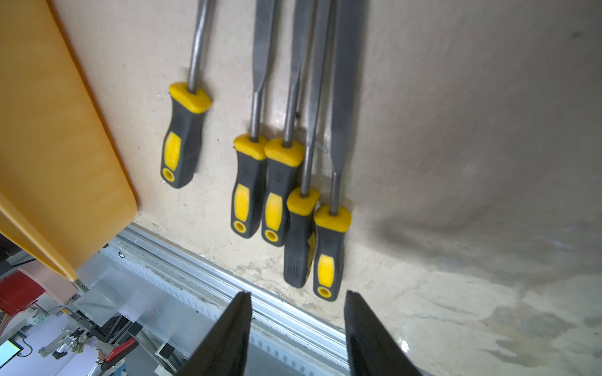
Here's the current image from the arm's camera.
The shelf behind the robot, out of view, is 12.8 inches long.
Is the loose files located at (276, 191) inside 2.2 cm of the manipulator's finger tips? nope
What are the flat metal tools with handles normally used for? Filing and smoothing material
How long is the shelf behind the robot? 12.8 inches
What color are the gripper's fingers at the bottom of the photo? Black
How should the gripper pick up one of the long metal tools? Grasp it by its handle
